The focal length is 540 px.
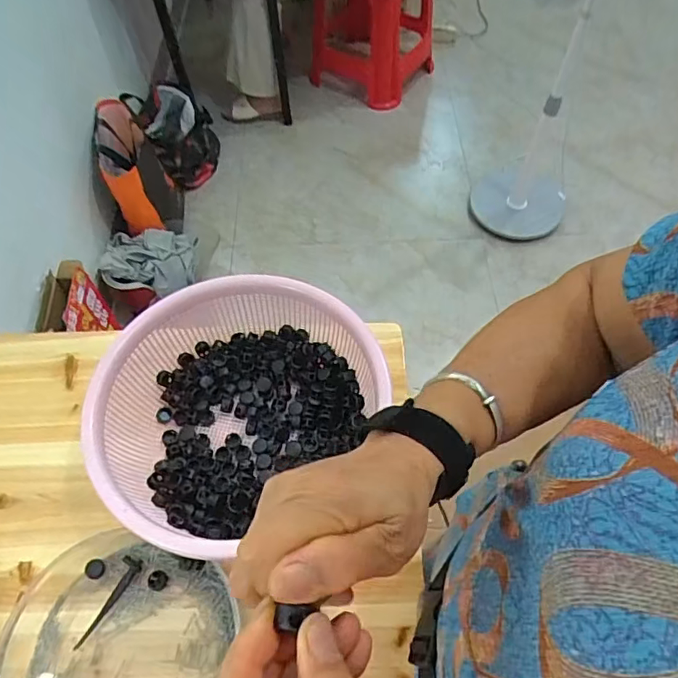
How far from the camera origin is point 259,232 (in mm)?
1758

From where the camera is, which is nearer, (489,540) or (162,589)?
(489,540)

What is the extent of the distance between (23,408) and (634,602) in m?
0.63

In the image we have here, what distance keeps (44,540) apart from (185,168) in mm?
1436

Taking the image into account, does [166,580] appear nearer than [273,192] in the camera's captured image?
Yes

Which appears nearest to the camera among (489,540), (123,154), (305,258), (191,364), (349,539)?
(349,539)

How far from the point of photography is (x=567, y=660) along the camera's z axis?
203 mm

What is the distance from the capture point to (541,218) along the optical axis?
190.8cm

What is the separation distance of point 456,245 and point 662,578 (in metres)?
1.74

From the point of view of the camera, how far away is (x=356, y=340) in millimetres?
561

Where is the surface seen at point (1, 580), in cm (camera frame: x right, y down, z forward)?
(-32.5, 23.2, 52.3)

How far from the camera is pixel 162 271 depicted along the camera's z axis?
4.821ft

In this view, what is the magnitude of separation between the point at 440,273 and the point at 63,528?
56.64 inches

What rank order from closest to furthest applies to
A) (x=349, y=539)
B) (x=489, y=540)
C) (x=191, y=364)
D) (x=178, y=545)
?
(x=349, y=539)
(x=489, y=540)
(x=178, y=545)
(x=191, y=364)

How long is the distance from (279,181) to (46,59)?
0.74m

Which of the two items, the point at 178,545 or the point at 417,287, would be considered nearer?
the point at 178,545

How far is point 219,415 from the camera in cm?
59.8

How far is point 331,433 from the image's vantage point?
22.39 inches

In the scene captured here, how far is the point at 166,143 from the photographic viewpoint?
1.67 m

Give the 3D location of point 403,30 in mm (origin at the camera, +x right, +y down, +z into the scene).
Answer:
(259, -1231, 2168)

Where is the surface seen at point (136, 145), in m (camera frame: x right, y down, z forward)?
(-0.577, -0.550, 1.548)

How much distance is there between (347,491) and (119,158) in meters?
1.53

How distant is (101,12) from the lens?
62.38 inches
